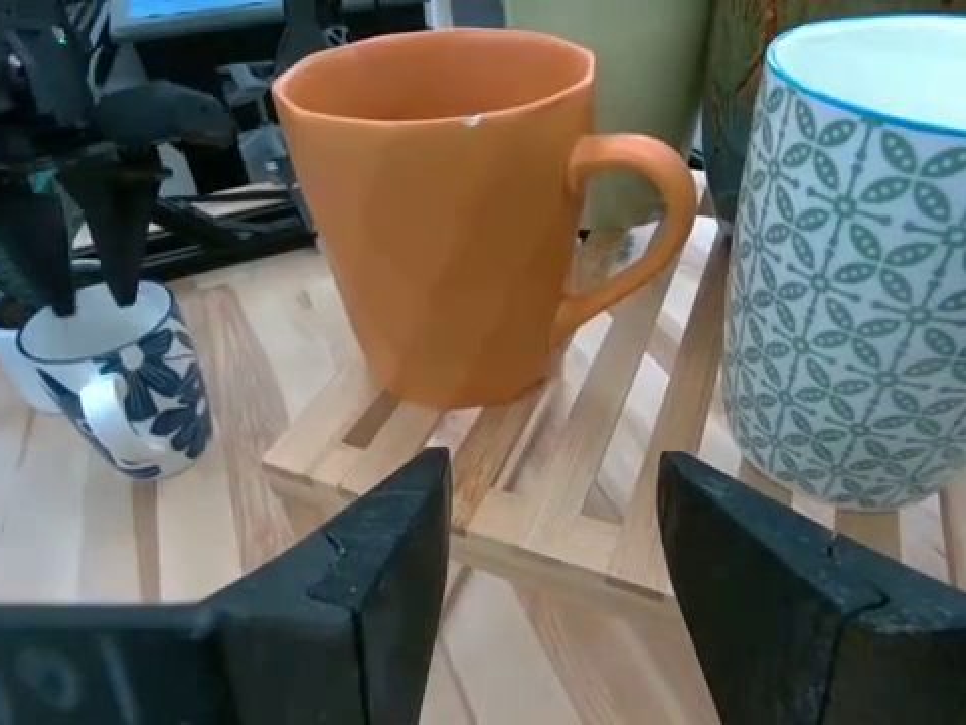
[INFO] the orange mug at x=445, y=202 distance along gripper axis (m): 0.074
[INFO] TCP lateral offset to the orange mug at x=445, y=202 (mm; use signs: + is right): -24
